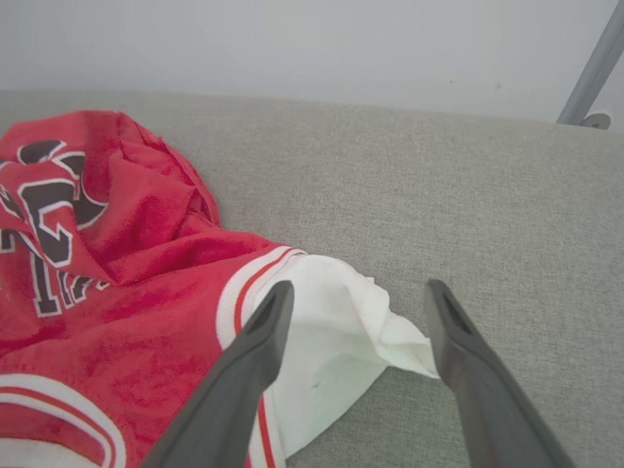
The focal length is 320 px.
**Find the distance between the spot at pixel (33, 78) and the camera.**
About 59.7 centimetres from the camera.

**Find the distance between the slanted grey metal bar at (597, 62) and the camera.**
About 38.3 centimetres from the camera.

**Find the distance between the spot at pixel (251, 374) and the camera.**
About 7.6 centimetres from the camera.

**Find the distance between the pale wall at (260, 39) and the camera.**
About 45.7 centimetres from the camera.

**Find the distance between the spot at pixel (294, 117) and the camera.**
About 34.1 centimetres from the camera.

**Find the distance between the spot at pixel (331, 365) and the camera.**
About 17.3 centimetres from the camera.

